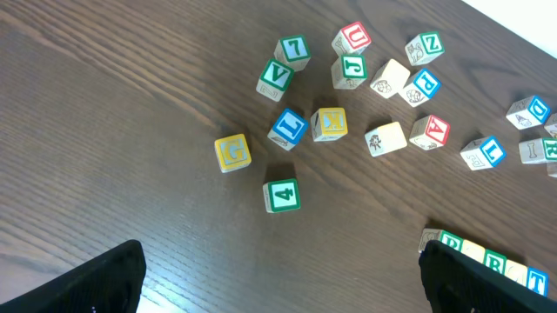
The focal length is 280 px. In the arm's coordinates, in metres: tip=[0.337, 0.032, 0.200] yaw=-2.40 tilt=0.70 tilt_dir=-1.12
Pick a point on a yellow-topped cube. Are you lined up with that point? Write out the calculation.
Yellow-topped cube: at (231, 146)
Going straight down, the gripper lands at: (232, 229)
Offset right in the picture: about -0.007 m
Offset up in the picture: about 0.081 m
Picture right, in the arm's axes = (cos(yaw), sin(yaw)) = (cos(-2.40), sin(-2.40)) = (-0.737, -0.675)
Picture up, in the arm's axes = (-sin(yaw), cos(yaw)) = (0.675, -0.737)
Move = offset right * picture right + offset up * picture up = -0.007 * (-0.737, -0.675) + 0.081 * (0.675, -0.737) = (0.060, -0.055) m
Goal = tip + move = (0.337, 0.032) + (0.060, -0.055) = (0.397, -0.023) m
Distance to move = sqrt(0.060^2 + (-0.055)^2) = 0.081 m
Lined up (within 0.02 m)? 0.081 >= 0.02, so no
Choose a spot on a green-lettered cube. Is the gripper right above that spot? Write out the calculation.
Green-lettered cube: at (281, 195)
Going straight down, the gripper lands at: (232, 229)
Offset right in the picture: about 0.044 m
Offset up in the picture: about 0.034 m
Picture right, in the arm's axes = (cos(yaw), sin(yaw)) = (cos(-2.40), sin(-2.40)) = (-0.737, -0.675)
Picture up, in the arm's axes = (-sin(yaw), cos(yaw)) = (0.675, -0.737)
Move = offset right * picture right + offset up * picture up = 0.044 * (-0.737, -0.675) + 0.034 * (0.675, -0.737) = (-0.009, -0.055) m
Goal = tip + move = (0.337, 0.032) + (-0.009, -0.055) = (0.328, -0.023) m
Distance to move = sqrt((-0.009)^2 + (-0.055)^2) = 0.056 m
Lined up (within 0.02 m)? 0.056 >= 0.02, so no
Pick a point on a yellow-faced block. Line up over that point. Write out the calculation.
Yellow-faced block: at (479, 251)
Going straight down, the gripper lands at: (232, 229)
Offset right in the picture: about 0.272 m
Offset up in the picture: about -0.024 m
Picture right, in the arm's axes = (cos(yaw), sin(yaw)) = (cos(-2.40), sin(-2.40)) = (-0.737, -0.675)
Picture up, in the arm's axes = (-sin(yaw), cos(yaw)) = (0.675, -0.737)
Move = offset right * picture right + offset up * picture up = 0.272 * (-0.737, -0.675) + (-0.024) * (0.675, -0.737) = (-0.217, -0.166) m
Goal = tip + move = (0.337, 0.032) + (-0.217, -0.166) = (0.120, -0.134) m
Distance to move = sqrt((-0.217)^2 + (-0.166)^2) = 0.273 m
Lined up before the move (within 0.02 m)? 0.273 >= 0.02, so no
